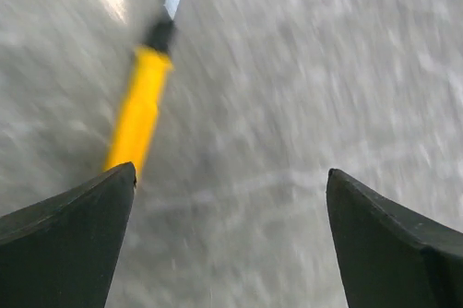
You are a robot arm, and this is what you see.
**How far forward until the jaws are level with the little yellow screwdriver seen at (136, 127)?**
3.7 cm

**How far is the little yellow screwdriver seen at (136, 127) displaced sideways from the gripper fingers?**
5.0 cm to the left

